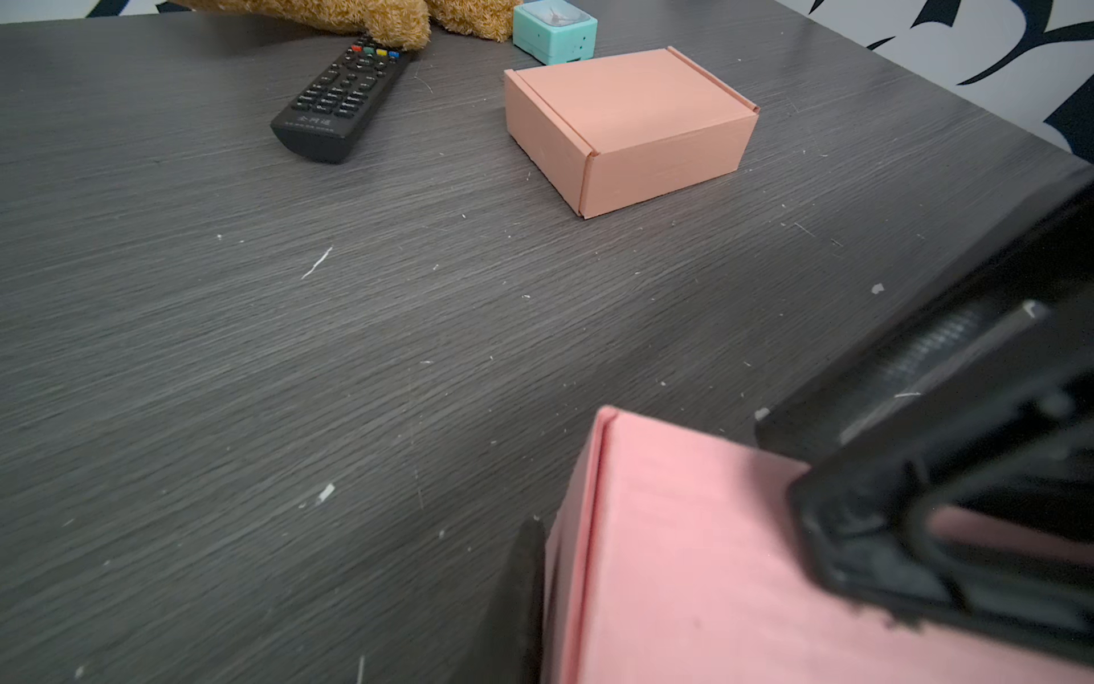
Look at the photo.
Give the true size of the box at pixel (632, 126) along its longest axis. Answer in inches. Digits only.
6.6
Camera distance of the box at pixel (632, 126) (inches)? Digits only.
9.4
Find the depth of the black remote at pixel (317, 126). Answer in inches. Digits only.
9.1
